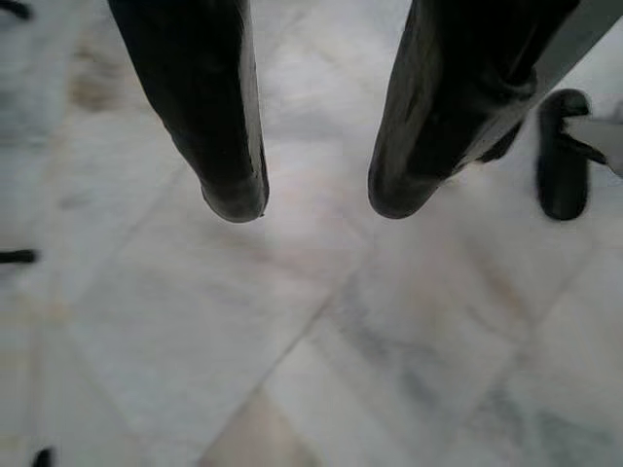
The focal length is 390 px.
Query: whether the point at [554, 197] is farther from the viewer than the point at [41, 35]
Result: nope
Query: depth of the point at [334, 319]
Answer in mm. Answer in a sentence.
Result: The point at [334, 319] sits about 584 mm away.
Query: What distance is there between the point at [511, 307] and the point at [554, 197] (mm)? Answer in a sentence.
Result: They're about 169 mm apart.
Query: What's the distance from my viewpoint to the point at [371, 318] (mm)? Answer in a sentence.
Result: That's 581 mm.
Query: Checking: how far is the point at [371, 318] from the point at [563, 127] (mm)? Tell me briefly.
Result: Best guess: 382 mm.
Query: Checking: how far is the point at [563, 127] from my camera right now (mm)? Answer in a sentence.
Result: The depth is 540 mm.
Query: How far is the point at [511, 307] from where the picture was taken (mm)? Answer in a sentence.
Result: Its depth is about 567 mm.
Query: Tell me the distance from the viewpoint to the point at [374, 255]. Answer in mm. Answer in a sentence.
Result: It's about 590 mm away.
